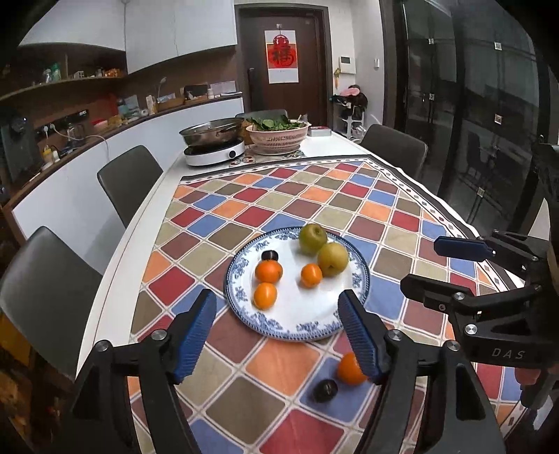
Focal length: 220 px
Between the white cooker seen at (214,154) and the point at (340,363), the nearer to the camera turns out to be the point at (340,363).
From the viewpoint of this photo, the point at (313,272) is 11.6 in away.
Of the point at (301,282) and the point at (211,339), the one sitting further away is the point at (301,282).
Of the point at (310,77) and the point at (337,391), the one nearer the lens is the point at (337,391).
As far as I can tell, the point at (307,354) is 9.0 in from the camera.
The actual distance between the white cooker seen at (214,154) and the point at (313,272) is close to 23.4 in.
